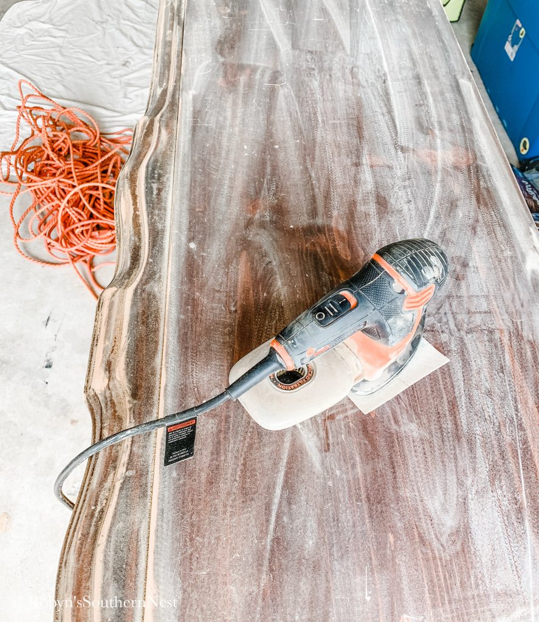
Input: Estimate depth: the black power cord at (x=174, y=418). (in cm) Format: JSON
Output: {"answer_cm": 86.7}
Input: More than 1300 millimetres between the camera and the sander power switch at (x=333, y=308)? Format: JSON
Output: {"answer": false}
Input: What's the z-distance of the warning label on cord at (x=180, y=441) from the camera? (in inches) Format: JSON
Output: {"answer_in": 35.0}
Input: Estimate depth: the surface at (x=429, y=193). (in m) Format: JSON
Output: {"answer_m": 1.195}
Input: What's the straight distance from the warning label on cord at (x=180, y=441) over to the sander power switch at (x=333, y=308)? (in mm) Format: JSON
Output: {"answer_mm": 263}
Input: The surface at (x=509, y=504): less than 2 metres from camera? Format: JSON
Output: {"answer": true}
